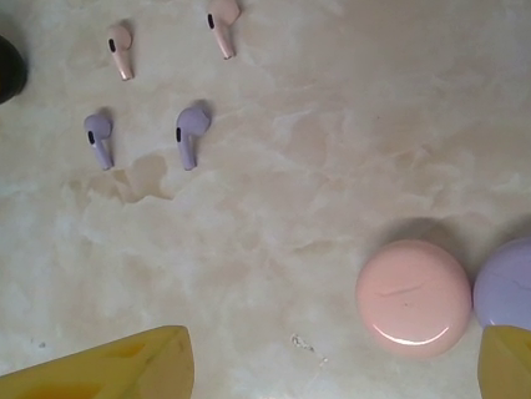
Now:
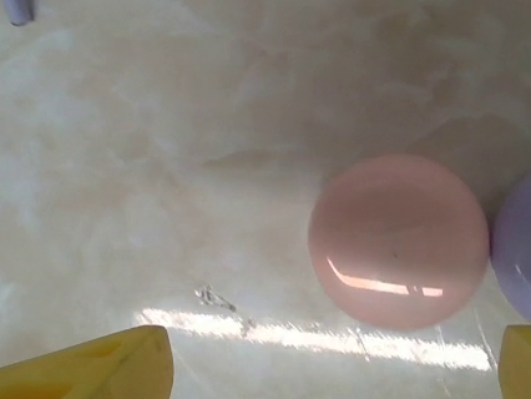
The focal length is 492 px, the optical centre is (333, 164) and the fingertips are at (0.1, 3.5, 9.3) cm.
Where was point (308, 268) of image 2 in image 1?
[359, 320]
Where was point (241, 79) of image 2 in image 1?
[315, 196]
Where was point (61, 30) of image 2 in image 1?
[211, 171]
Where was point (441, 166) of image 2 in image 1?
[441, 248]
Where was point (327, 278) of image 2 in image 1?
[368, 323]
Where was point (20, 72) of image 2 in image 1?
[187, 197]
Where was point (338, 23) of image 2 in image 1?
[371, 159]
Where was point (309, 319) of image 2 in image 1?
[363, 358]
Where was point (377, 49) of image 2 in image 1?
[396, 174]
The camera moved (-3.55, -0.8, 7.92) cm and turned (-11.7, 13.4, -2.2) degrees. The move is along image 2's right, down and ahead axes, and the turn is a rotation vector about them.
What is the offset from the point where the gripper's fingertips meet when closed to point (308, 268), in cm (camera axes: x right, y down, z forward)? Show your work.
Same point in image 1: (359, 320)
Lens distortion: small
With the camera's turn undone = (359, 320) rotated by (11.7, -13.4, 2.2) degrees = (240, 215)
Parallax in x = 240 − 308 = -68 px
Pixels from centre = 240 − 333 = -93 px
Depth = (focal length × move right − pixels from centre × move ahead) / parallax = (492 × (-3.55) − (-93) × 7.92) / (-68) = (-1746.6 − (-736.56)) / (-68) = -1010.04 / (-68) = 14.9 cm
Right of the camera = (x − centre x) × depth / focal length = (308 − 333) × 14.9 / 492 = -0.8 cm
Down from the camera = (y − centre y) × depth / focal length = (268 − 164) × 14.9 / 492 = 3.1 cm
Offset = (right, down, depth) − fingertips = (-0.8, 3.1, 14.9) − (0.1, 3.5, 9.3) = (-0.9, -0.4, 5.6) cm
Between the fingers? no
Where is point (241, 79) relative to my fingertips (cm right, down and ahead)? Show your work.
Same point in image 1: (315, 196)
Lens distortion: small
With the camera's turn undone = (315, 196) rotated by (11.7, -13.4, 2.2) degrees = (196, 91)
Parallax in x = 196 − 241 = -45 px
Pixels from centre = 196 − 333 = -137 px
Depth = (focal length × move right − pixels from centre × move ahead) / parallax = (492 × (-3.55) − (-137) × 7.92) / (-45) = (-1746.6 − (-1085.04)) / (-45) = -661.56 / (-45) = 14.7 cm
Right of the camera = (x − centre x) × depth / focal length = (241 − 333) × 14.7 / 492 = -2.7 cm
Down from the camera = (y − centre y) × depth / focal length = (79 − 164) × 14.7 / 492 = -2.5 cm
Offset = (right, down, depth) − fingertips = (-2.7, -2.5, 14.7) − (0.1, 3.5, 9.3) = (-2.8, -6.0, 5.4) cm
Between the fingers? no
